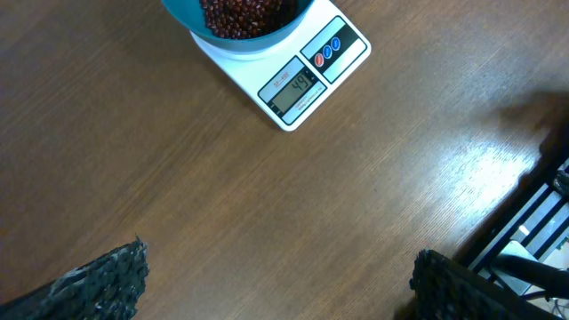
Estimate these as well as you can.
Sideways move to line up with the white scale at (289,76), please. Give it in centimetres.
From here, 0.5 cm to the right.
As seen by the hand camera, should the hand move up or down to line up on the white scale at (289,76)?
Go up.
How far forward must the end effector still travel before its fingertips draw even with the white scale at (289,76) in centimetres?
Approximately 28.7 cm.
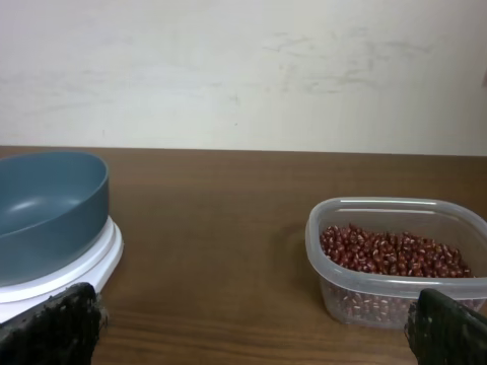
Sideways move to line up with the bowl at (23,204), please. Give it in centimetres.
From here, 26.9 cm to the left.
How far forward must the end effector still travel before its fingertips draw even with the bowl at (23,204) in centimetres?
Approximately 25.3 cm.
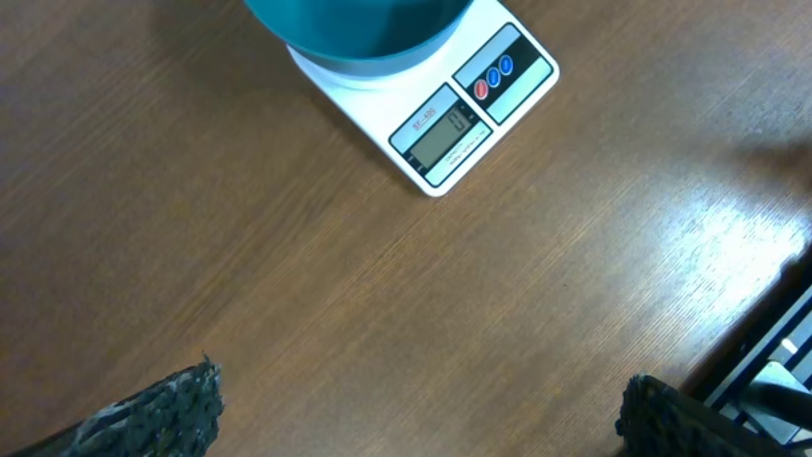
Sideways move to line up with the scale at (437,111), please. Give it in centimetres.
From here, 0.7 cm to the right.
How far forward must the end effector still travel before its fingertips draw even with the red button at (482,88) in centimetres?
Approximately 29.8 cm.
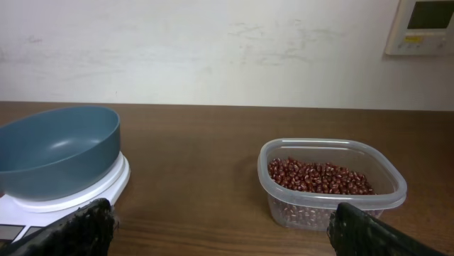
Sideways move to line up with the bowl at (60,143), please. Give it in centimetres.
From here, 27.0 cm to the left.
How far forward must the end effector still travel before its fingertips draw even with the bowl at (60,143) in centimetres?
Approximately 25.4 cm.
